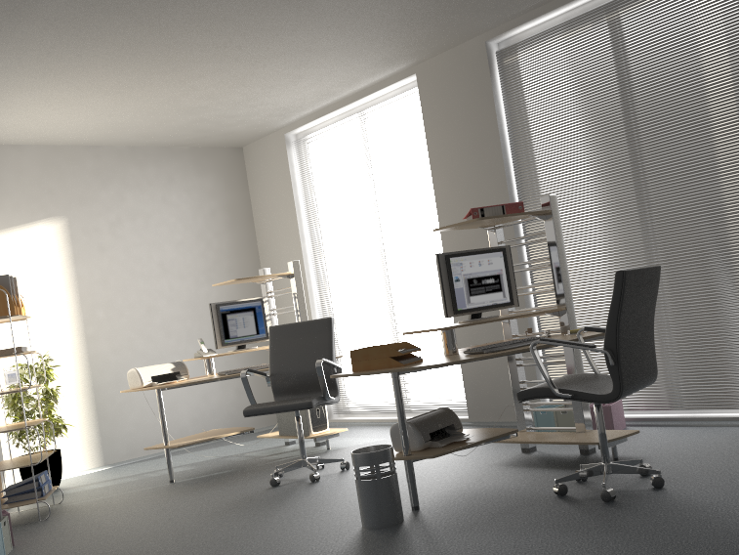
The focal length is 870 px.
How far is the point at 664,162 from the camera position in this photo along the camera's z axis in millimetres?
5527

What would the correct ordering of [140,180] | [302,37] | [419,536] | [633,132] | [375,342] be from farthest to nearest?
[140,180] > [375,342] > [302,37] > [633,132] > [419,536]

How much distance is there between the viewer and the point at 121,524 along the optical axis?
5280mm

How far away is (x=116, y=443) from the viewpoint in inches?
319

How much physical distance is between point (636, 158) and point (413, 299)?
8.69 feet

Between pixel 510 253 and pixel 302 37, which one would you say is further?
pixel 302 37

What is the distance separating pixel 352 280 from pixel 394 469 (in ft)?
13.4

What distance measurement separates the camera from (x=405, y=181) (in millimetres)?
7661

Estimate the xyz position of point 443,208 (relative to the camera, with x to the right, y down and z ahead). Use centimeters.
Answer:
(61, -56, 705)

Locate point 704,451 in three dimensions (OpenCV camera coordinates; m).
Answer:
(1.83, 0.95, 4.63)

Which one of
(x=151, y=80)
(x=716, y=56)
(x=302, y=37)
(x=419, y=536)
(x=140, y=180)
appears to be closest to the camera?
(x=419, y=536)

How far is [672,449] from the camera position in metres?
4.81

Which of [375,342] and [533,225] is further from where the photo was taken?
[375,342]

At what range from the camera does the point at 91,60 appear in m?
5.96

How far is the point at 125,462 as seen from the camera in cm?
810

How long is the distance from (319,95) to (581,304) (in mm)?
3061

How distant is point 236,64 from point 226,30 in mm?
727

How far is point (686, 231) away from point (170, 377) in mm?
4013

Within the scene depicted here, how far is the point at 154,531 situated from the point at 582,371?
263cm

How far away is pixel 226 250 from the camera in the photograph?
9.07 metres

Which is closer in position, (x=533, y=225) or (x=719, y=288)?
(x=719, y=288)

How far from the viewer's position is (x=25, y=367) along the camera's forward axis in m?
7.32

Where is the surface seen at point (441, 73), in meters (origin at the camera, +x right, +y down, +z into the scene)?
(0.58, -1.63, 6.94)
